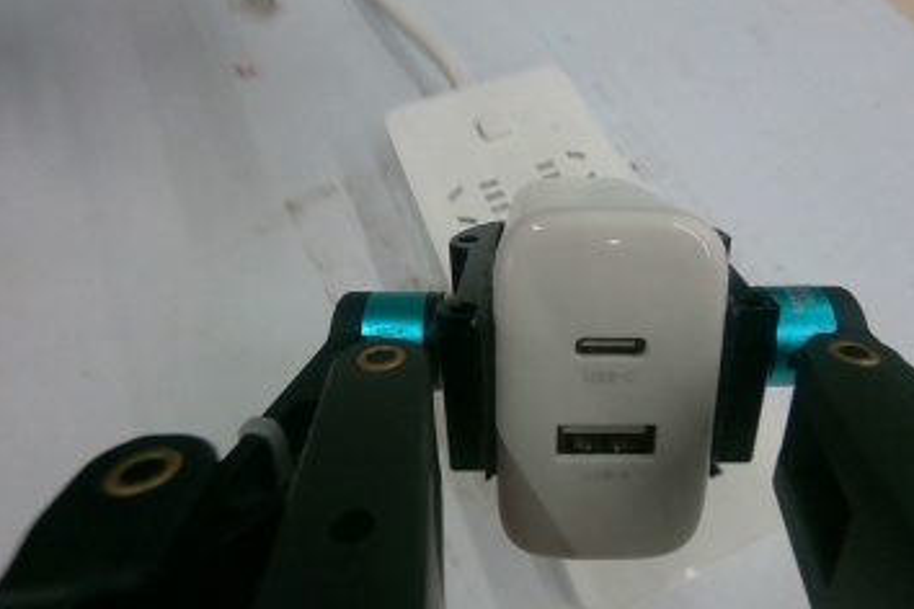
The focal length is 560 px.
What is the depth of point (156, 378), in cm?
22.0
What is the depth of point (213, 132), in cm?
27.4
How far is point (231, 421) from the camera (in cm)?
21.4
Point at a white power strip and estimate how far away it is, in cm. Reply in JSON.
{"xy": [507, 132], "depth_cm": 24.1}
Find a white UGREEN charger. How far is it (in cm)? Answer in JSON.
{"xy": [610, 264], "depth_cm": 8.2}
